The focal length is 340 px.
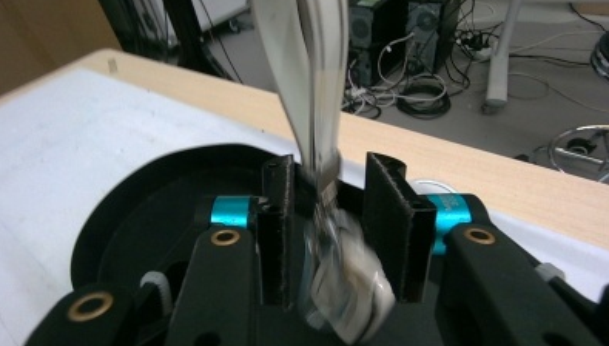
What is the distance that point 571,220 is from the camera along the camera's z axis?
0.791 ft

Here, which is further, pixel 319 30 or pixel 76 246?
pixel 76 246

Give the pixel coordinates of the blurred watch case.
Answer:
(347, 288)

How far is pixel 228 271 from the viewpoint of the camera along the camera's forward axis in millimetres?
52

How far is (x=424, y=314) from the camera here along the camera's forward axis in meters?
0.188

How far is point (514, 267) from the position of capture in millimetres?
55

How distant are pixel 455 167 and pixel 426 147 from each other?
3.4 centimetres

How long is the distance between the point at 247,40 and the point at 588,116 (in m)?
1.895

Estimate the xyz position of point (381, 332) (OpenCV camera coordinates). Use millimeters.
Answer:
(42, 87, 185)

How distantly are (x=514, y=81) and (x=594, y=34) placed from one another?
2.110 ft

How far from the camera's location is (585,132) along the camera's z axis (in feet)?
3.999

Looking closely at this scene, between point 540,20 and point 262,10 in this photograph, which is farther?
point 540,20

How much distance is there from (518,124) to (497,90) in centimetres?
17.0

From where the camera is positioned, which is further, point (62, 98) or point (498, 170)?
point (62, 98)

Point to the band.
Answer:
[313,71]

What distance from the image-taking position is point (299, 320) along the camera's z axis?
196 millimetres

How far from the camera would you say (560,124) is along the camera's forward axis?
1.336 meters

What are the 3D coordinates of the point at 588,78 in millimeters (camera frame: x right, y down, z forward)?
(1270, -426, 1524)

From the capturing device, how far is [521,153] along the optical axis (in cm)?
124.5
